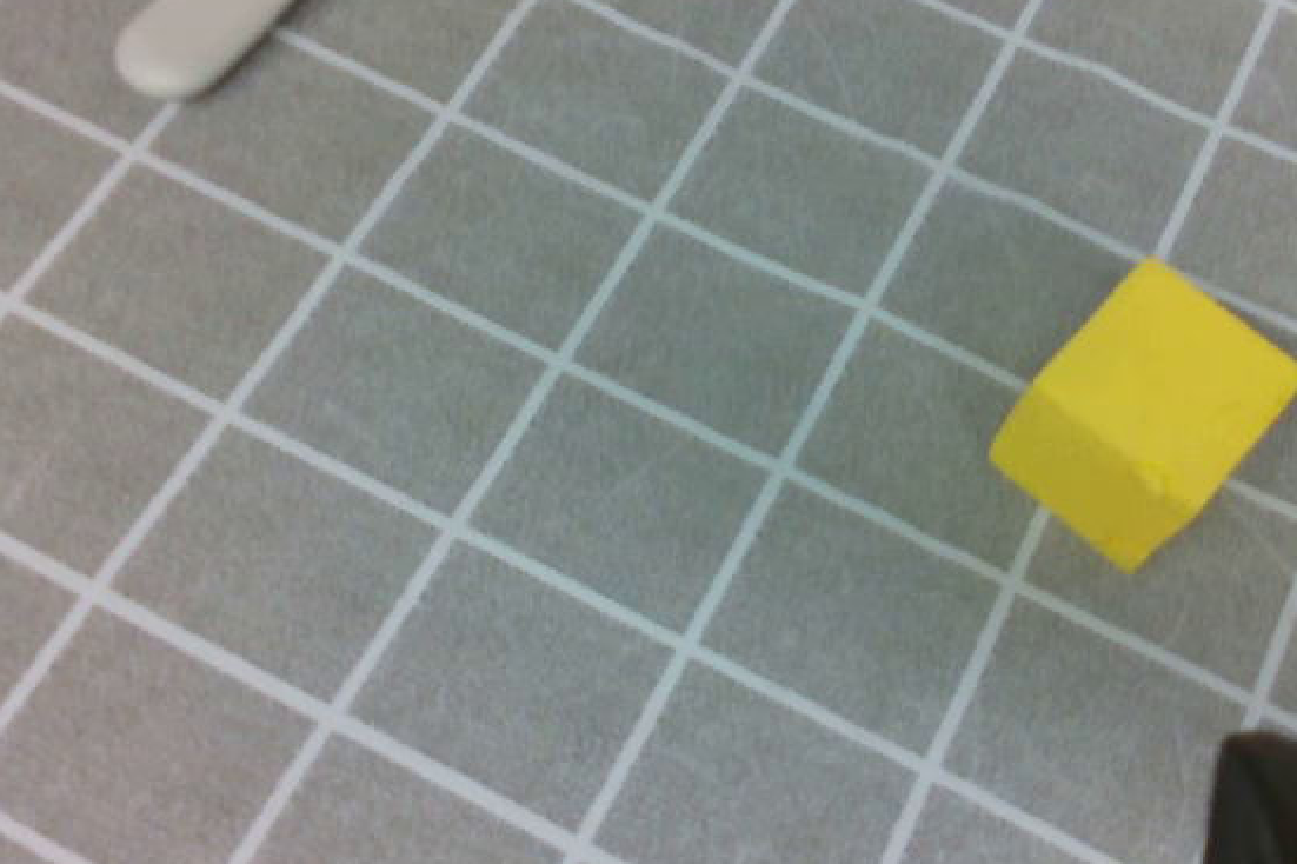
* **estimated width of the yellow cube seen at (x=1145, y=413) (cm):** 4.8
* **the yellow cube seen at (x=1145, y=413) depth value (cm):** 24.2
